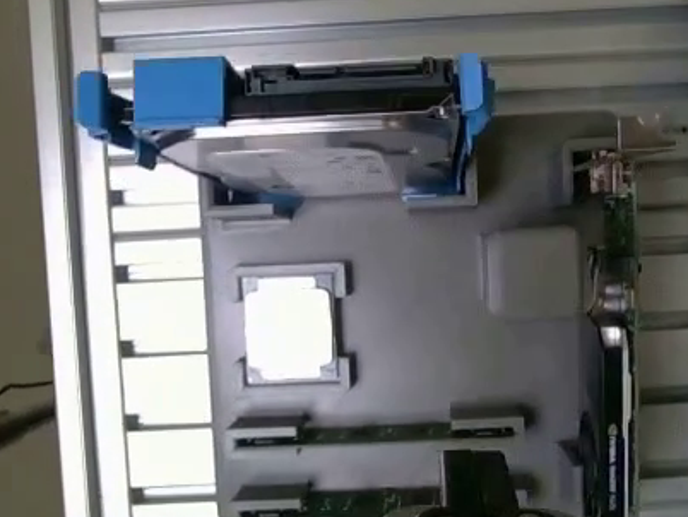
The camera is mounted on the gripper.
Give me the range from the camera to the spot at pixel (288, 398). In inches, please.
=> 13.8 in
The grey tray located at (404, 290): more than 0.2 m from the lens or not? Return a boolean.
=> true
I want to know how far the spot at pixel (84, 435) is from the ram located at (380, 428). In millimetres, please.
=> 161 mm
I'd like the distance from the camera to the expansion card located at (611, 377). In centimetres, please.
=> 26.1 cm
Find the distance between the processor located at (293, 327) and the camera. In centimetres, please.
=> 33.8 cm
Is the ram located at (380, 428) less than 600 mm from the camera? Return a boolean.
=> true
